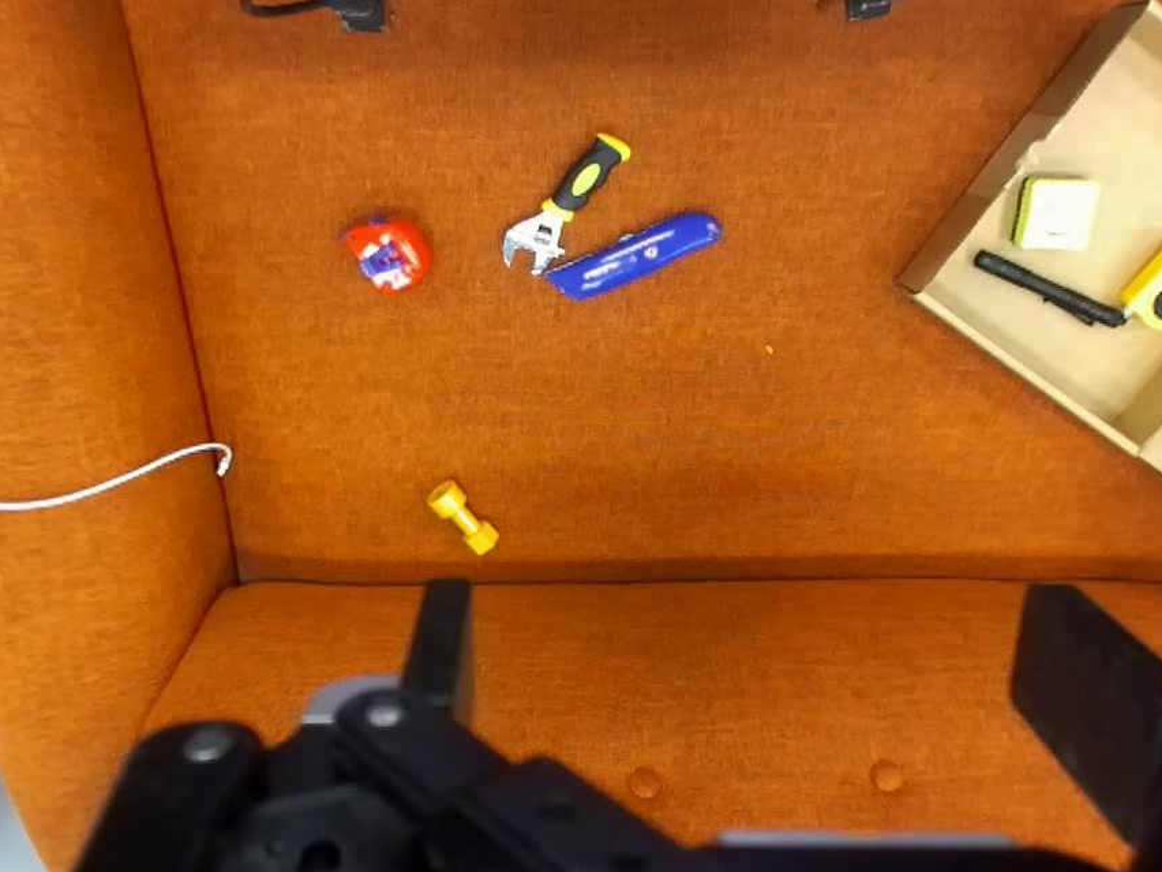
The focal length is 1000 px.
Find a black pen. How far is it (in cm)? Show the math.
Position in the image: (1048, 288)
Endpoints: (973, 258), (1122, 325)
Size in pixels = sqrt((1122 - 973)**2 + (325 - 258)**2) = 163 px
Physical size ~ 13.5 cm
Depth = focal length * physical size / size in pixels = 1000 * 13.5 / 163 = 82.8 cm
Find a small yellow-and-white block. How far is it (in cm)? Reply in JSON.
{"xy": [1056, 213], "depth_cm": 76.9}
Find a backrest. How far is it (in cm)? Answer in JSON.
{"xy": [756, 710], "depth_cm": 75.2}
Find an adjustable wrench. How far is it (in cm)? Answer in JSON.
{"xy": [576, 191], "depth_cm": 76.6}
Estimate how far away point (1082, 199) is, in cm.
76.5
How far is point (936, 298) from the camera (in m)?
0.810
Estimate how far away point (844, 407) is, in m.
0.850
